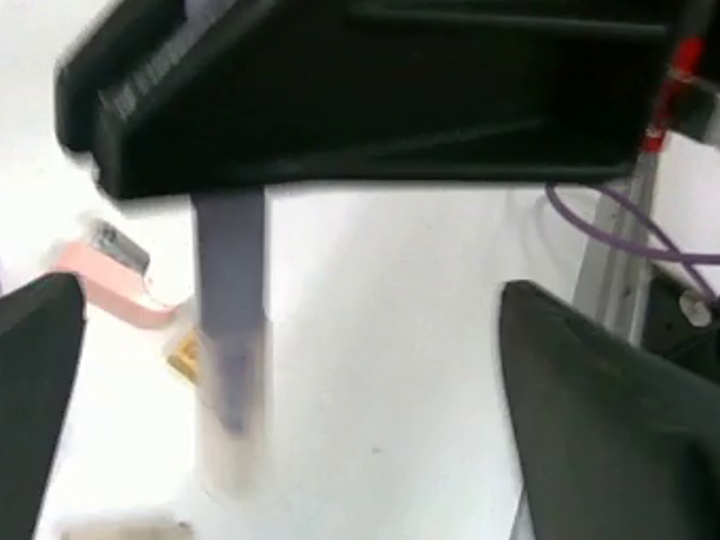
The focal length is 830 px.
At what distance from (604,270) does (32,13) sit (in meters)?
0.434

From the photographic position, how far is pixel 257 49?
0.317 feet

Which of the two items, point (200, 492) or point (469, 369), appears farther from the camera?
point (469, 369)

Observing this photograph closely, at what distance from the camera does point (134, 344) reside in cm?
42.0

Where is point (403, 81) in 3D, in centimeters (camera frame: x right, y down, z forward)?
(0.6, -2.6, 11.1)

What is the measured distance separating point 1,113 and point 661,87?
40.7cm

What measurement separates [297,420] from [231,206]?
0.343m

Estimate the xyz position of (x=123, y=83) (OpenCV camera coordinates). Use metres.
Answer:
(-0.028, -0.022, 0.097)

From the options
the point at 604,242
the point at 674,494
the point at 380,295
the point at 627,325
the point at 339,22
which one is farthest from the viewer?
the point at 604,242

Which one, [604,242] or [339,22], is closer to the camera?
[339,22]

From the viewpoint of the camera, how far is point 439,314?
0.530 metres

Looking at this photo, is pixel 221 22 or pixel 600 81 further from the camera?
pixel 600 81

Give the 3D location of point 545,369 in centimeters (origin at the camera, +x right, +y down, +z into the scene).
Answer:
(2.7, 1.4, 12.3)

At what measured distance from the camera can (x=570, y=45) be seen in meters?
0.124

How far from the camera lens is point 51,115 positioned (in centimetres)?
45.7

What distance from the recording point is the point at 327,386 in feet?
1.522

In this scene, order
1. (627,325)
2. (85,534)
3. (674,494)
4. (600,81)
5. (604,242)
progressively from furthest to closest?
(604,242) → (627,325) → (85,534) → (600,81) → (674,494)

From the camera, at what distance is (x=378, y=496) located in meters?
0.448

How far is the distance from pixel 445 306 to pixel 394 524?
0.146m

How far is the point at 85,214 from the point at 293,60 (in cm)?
36.7

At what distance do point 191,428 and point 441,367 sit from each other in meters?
0.165

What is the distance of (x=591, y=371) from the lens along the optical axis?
103mm

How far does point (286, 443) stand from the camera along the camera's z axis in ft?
1.431
